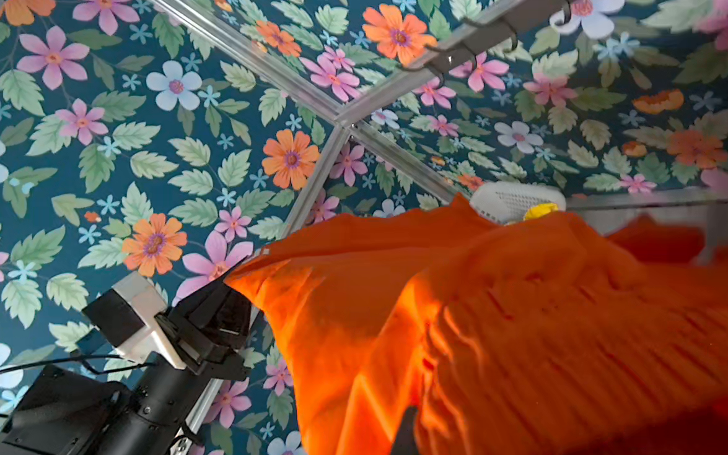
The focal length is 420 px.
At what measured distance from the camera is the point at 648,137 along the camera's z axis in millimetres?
523

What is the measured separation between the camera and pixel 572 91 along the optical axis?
0.52 metres

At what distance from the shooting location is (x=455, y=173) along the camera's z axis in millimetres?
951

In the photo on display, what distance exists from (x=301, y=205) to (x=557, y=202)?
1.688 ft

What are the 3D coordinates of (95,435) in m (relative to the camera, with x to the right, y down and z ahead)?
(-0.232, 0.171, 0.437)

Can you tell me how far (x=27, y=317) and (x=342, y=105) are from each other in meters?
0.63

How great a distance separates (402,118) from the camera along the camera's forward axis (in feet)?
2.73

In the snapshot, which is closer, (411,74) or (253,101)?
(411,74)

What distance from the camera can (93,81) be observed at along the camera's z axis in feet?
2.61

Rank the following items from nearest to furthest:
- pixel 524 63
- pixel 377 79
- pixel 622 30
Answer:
pixel 622 30
pixel 524 63
pixel 377 79

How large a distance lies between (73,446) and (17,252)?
1.532 feet

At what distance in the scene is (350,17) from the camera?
60.6 cm

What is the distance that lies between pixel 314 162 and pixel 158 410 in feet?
1.91

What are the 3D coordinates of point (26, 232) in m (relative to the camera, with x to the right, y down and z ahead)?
(-0.523, 0.001, 0.770)

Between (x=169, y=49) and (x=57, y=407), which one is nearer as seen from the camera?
(x=57, y=407)

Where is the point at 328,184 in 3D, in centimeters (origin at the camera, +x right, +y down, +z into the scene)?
(-6.9, -9.4, 95.8)

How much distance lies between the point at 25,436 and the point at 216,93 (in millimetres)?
607

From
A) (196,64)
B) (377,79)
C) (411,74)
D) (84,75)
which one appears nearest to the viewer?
(411,74)

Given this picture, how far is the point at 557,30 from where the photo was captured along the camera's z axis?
0.45 meters

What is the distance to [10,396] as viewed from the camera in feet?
2.52

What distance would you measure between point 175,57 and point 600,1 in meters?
0.75

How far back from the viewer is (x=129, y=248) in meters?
0.82

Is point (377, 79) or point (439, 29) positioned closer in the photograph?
point (439, 29)
